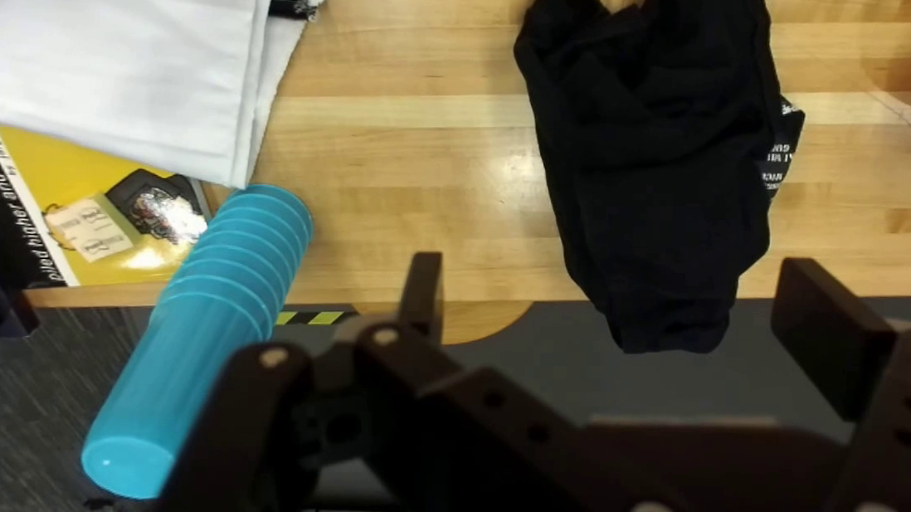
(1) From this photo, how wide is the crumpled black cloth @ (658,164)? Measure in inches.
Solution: Maybe 7.7 in.
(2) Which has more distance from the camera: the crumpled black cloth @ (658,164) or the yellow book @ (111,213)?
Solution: The yellow book is more distant.
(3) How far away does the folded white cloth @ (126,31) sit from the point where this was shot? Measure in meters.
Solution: Roughly 0.398 m.
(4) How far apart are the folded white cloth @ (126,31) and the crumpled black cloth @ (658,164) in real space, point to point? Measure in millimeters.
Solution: That's roughly 352 mm.
